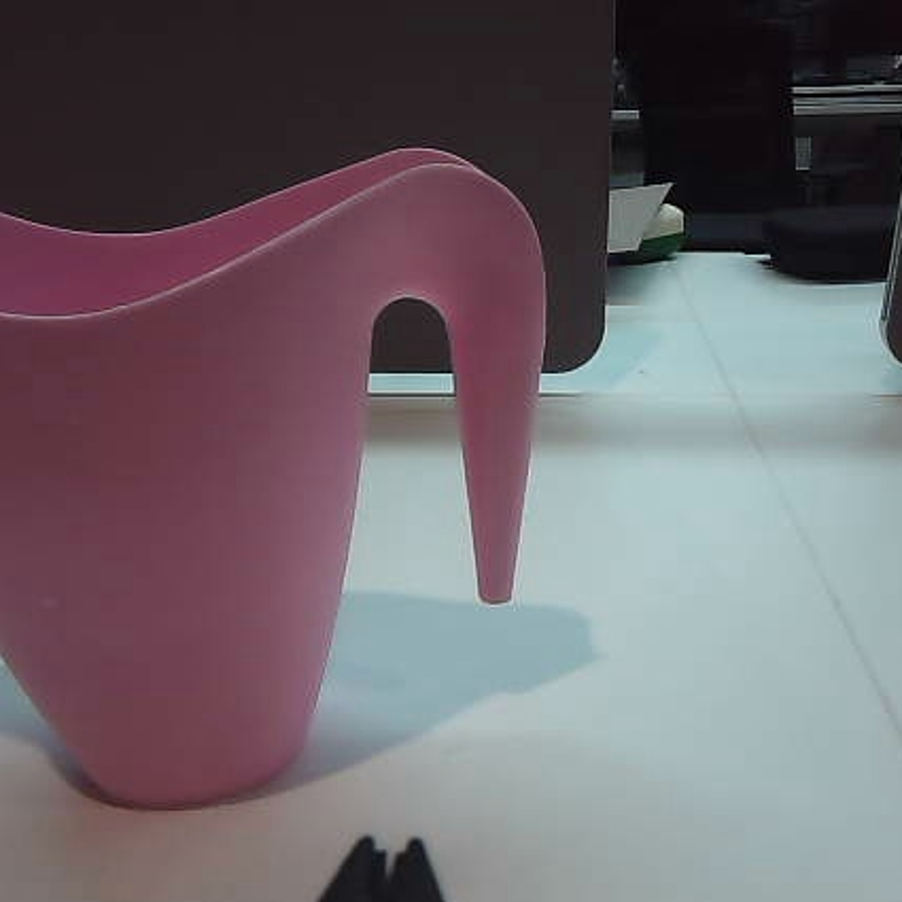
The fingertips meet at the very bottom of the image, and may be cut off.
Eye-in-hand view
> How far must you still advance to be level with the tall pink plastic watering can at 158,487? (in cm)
about 16.6 centimeters
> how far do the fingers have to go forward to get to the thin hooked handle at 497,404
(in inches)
about 9.1 inches
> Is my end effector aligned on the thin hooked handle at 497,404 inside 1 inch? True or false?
false
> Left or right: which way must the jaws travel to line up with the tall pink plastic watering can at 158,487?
left
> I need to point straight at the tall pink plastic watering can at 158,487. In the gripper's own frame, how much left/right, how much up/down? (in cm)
left 8.5 centimeters; down 5.3 centimeters
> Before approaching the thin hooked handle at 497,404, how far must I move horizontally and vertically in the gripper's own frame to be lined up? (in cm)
right 0.8 centimeters; down 5.8 centimeters
